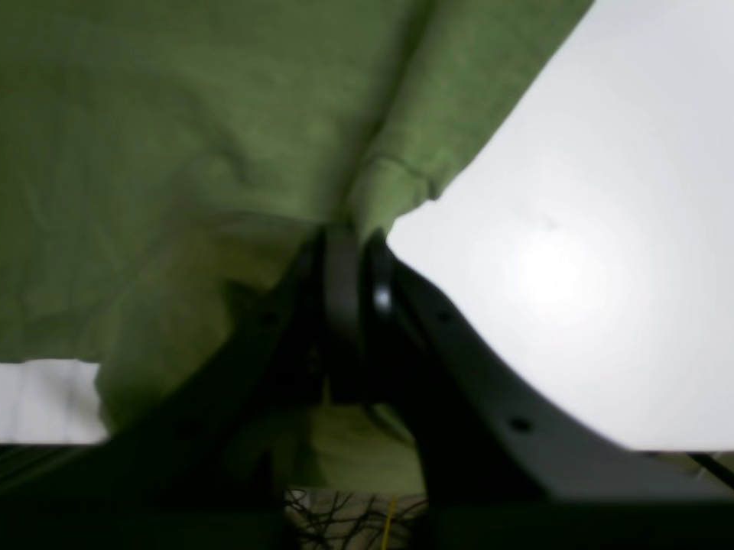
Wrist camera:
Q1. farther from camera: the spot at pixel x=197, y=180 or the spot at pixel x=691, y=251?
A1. spot at pixel x=691, y=251

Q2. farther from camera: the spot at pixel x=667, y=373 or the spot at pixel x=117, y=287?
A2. spot at pixel x=667, y=373

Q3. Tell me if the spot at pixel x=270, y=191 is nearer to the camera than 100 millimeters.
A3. No.

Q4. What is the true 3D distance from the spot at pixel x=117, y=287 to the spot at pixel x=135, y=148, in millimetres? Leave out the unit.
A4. 52

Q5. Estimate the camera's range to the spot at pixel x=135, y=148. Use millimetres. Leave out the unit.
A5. 151

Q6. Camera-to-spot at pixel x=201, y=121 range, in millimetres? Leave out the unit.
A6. 149

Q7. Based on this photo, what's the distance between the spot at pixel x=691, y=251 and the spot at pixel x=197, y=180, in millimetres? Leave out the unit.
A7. 200

